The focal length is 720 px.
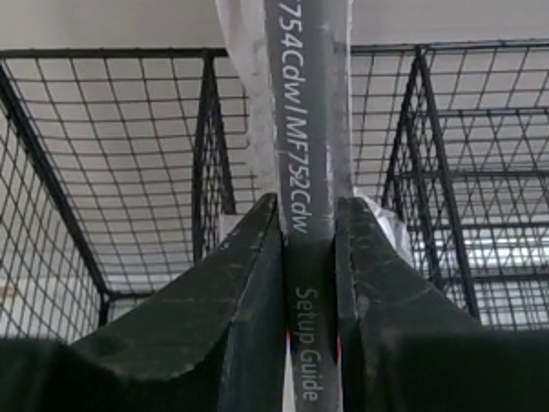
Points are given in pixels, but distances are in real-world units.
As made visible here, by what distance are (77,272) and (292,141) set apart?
40.2 centimetres

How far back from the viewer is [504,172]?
412mm

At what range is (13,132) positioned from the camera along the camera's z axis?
340 millimetres

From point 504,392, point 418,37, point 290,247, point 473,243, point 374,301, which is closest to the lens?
point 504,392

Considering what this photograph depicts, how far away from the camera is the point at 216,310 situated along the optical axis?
3.52 inches

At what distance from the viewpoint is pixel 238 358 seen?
0.273 ft

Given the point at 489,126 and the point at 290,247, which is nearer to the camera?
the point at 290,247

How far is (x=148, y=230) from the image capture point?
47.6 centimetres

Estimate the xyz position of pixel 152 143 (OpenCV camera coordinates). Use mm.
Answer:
(-67, -36, 404)

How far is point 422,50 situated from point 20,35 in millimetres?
194

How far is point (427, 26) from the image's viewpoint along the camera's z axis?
340 mm

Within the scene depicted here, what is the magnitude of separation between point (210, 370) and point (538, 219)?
1.464 feet

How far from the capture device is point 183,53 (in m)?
0.307

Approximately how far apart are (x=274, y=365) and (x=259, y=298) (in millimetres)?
21

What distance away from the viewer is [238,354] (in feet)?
0.273

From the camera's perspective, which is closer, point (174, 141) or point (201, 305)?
point (201, 305)

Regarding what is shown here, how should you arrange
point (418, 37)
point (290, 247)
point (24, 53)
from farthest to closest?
1. point (418, 37)
2. point (24, 53)
3. point (290, 247)

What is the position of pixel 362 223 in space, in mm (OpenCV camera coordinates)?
(15, 3, 124)

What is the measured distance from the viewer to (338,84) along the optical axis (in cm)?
10.8

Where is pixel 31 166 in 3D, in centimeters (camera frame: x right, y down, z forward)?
(-12.3, -2.1, 37.6)

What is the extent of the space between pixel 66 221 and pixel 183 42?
14.1 centimetres

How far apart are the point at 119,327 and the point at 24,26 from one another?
29.6cm

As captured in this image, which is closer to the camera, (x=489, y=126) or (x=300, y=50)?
(x=300, y=50)
